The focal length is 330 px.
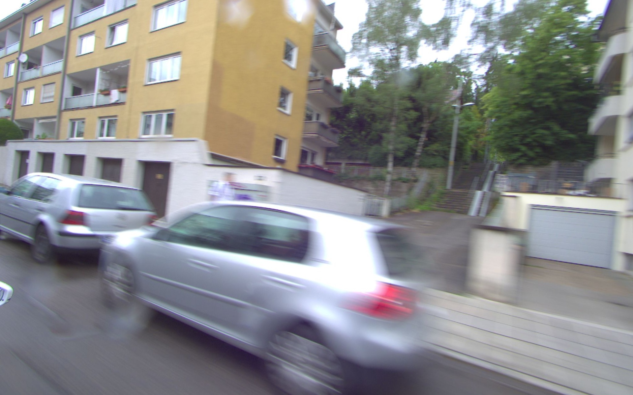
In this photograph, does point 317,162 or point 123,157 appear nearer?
point 123,157

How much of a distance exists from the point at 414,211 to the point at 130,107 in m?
17.4

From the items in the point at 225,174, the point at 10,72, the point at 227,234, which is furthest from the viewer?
the point at 10,72

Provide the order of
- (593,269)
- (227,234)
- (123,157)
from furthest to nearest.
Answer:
(593,269) > (123,157) > (227,234)

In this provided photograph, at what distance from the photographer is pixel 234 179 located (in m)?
9.61

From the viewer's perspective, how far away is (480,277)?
620cm

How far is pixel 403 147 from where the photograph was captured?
77.9ft

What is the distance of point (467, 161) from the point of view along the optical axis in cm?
3833

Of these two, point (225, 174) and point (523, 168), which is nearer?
point (225, 174)

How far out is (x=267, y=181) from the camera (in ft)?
29.4

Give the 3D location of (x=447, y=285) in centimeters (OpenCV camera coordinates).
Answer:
(271, 159, 680)

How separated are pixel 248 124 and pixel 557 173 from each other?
1876 cm

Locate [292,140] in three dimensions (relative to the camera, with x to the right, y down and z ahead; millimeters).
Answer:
(-1636, -4042, 20734)

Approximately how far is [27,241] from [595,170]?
2227 cm

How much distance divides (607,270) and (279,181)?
14.9 m

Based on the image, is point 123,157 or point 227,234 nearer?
point 227,234

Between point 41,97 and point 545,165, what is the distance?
38305 millimetres

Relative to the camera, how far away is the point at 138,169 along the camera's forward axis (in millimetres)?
12410

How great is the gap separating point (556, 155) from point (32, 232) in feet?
94.2

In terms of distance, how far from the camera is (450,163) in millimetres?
25952

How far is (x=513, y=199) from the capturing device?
1535 cm

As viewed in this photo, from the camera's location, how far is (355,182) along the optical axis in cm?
2613

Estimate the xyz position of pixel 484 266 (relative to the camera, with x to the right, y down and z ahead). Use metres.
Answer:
(3.17, 1.10, 6.18)
